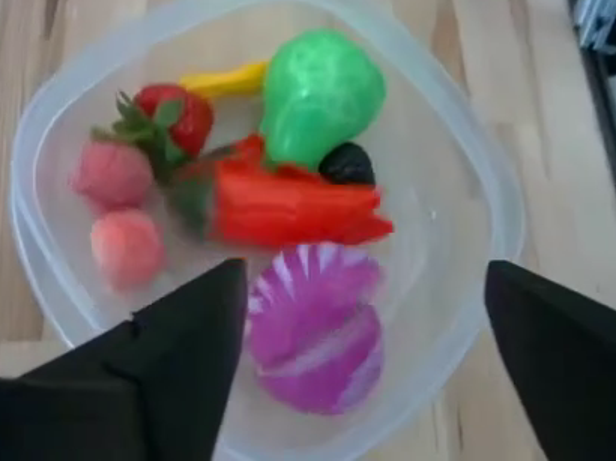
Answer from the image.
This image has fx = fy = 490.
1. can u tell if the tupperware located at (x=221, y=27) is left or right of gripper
left
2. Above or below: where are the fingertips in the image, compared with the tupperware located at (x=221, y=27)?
below
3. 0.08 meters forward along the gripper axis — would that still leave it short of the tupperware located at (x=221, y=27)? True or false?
true
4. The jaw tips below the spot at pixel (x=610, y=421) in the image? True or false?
false
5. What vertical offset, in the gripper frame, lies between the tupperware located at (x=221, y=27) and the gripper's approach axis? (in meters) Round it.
0.05 meters up
